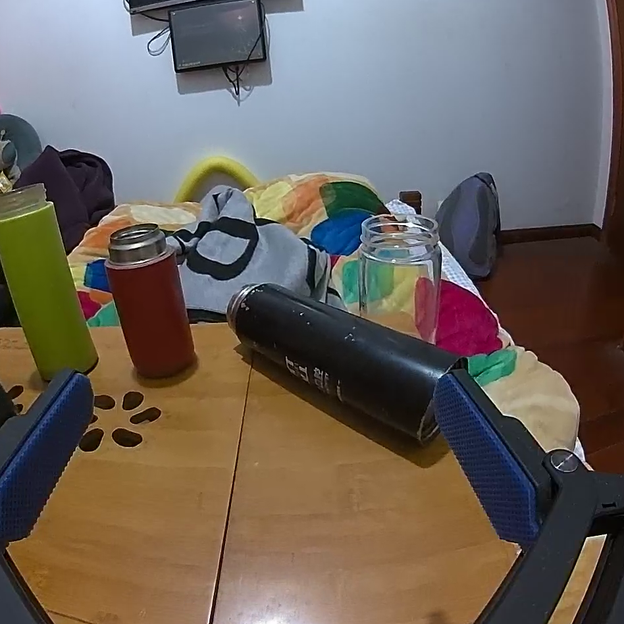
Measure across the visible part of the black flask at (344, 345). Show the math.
Real size ≈ 6.0 cm
Opposite edges: (321, 392), (360, 317)
Size in pixels = √((360 − 321)² + (392 − 317)²) = 85 px
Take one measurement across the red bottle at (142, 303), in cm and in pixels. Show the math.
Real size ≈ 5.7 cm
Opposite edges: (116, 309), (182, 295)
Size in pixels = √((182 − 116)² + (309 − 295)²) = 67 px
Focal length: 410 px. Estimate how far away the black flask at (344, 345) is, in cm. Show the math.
Depth = focal length × real size / size in pixels = 410 × 6.0 / 85 = 28.9 cm
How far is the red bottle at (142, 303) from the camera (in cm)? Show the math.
Depth = focal length × real size / size in pixels = 410 × 5.7 / 67 = 34.9 cm
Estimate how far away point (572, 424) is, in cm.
32.6
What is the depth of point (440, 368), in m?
0.222
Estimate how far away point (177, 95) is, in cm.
170.0
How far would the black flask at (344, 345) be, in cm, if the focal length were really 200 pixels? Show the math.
Depth = focal length × real size / size in pixels = 200 × 6.0 / 85 = 14.1 cm
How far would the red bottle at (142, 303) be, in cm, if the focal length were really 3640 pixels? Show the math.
Depth = focal length × real size / size in pixels = 3640 × 5.7 / 67 = 309.7 cm
